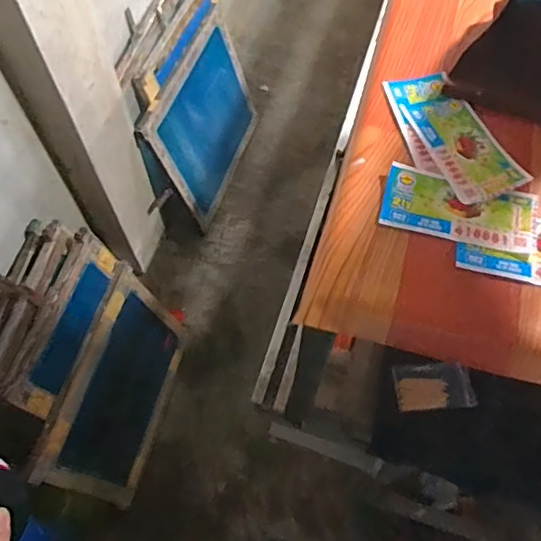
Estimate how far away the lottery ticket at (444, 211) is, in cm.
43.3
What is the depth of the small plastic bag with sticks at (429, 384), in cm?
77.7
